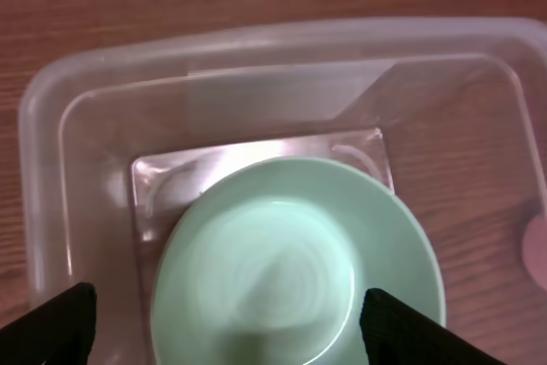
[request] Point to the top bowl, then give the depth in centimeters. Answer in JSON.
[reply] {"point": [296, 265], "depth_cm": 18.2}
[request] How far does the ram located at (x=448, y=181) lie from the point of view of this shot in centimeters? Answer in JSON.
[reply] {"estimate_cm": null}
